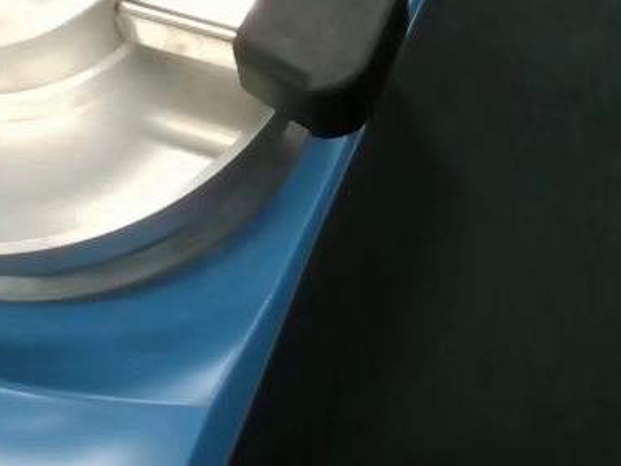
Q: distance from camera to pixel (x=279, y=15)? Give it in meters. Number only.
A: 0.214
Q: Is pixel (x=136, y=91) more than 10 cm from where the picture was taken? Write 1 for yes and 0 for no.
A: 1
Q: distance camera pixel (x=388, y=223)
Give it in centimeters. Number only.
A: 32.3
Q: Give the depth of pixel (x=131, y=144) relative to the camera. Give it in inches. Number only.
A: 9.2
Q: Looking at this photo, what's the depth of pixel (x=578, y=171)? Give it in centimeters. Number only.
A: 32.5
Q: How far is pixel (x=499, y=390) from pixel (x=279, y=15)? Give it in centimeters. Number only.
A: 13.7
